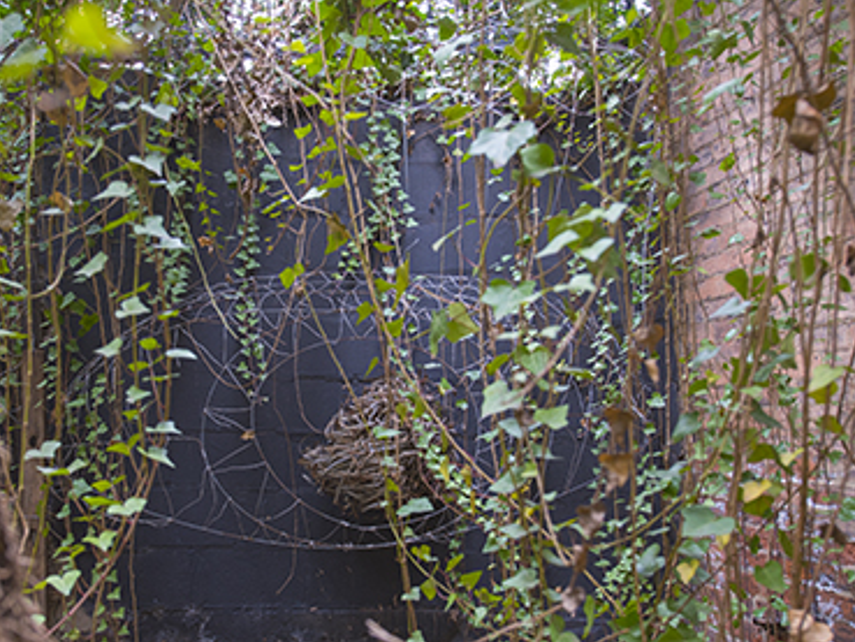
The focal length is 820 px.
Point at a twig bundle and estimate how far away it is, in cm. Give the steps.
Position in the image: (369, 453)
Edges: (353, 515), (385, 381)
Size in pixels = √((385 − 353)² + (515 − 381)²) = 138 px
Actual size ≈ 45.0 cm
Distance from the camera = focal length × actual size ÷ size in pixels = 820 × 45.0 ÷ 138 = 267.4 cm
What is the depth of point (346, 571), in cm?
294.9
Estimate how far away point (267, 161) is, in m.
2.933
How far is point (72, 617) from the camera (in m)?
2.841
